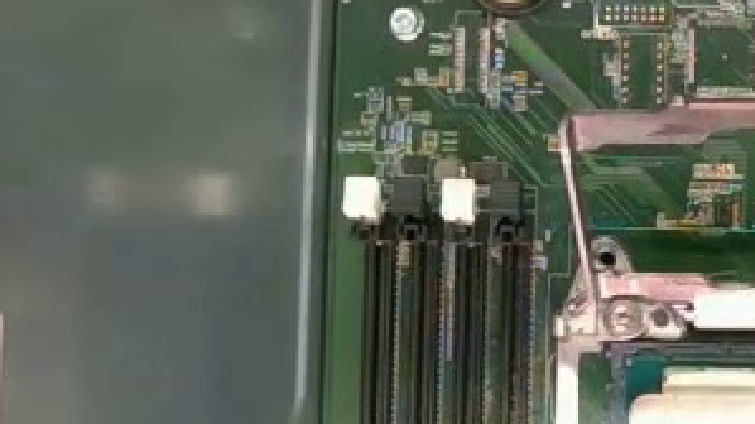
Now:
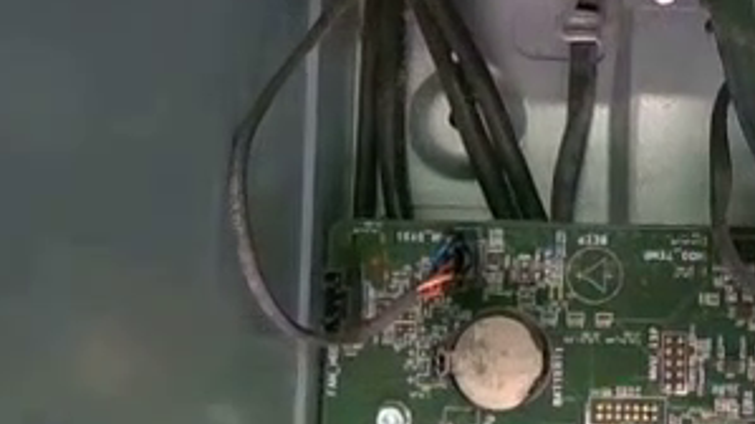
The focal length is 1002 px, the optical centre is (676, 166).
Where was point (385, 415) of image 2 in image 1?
[398, 18]
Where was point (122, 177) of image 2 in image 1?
out of view
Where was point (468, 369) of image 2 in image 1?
out of view
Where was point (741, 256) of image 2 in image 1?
out of view
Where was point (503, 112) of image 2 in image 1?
out of view
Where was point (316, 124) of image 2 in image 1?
out of view
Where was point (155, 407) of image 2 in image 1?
out of view
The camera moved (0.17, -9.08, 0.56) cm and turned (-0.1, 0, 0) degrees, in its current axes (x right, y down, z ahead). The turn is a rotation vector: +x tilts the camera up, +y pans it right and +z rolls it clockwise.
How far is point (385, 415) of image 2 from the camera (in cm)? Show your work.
Same point in image 1: (398, 18)
Lens distortion: small
With the camera's turn undone = (398, 18) rotated by (0.1, 0, 0) degrees = (398, 16)
Disparity in y = 16 - 415 = -399 px
Pixels from centre = 16 - 166 = -150 px
Depth = (focal length * move down - pixels from centre * move ahead) / disparity = (1002 * (-9.08) - (-150) * 0.56) / (-399) = (-9098.16 - (-84)) / (-399) = -9014.16 / (-399) = 22.6 cm
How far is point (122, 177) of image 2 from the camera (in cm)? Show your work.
Same point in image 1: out of view, so can't triangulate
Estimated depth: about 15.2 cm
